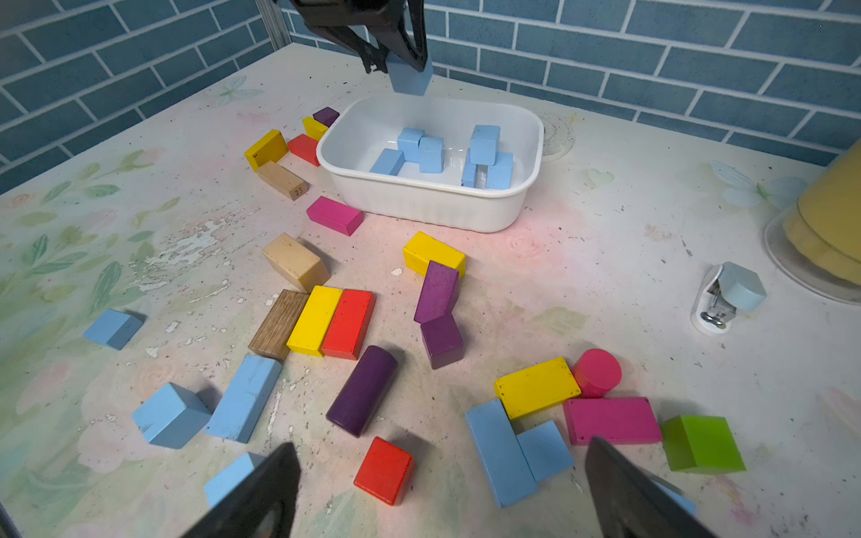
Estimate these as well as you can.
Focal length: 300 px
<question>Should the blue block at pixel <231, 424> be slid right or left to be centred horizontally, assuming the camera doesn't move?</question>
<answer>Right</answer>
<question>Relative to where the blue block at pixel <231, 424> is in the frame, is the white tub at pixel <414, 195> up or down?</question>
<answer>Up</answer>
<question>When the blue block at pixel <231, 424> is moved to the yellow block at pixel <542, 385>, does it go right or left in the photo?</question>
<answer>Right</answer>
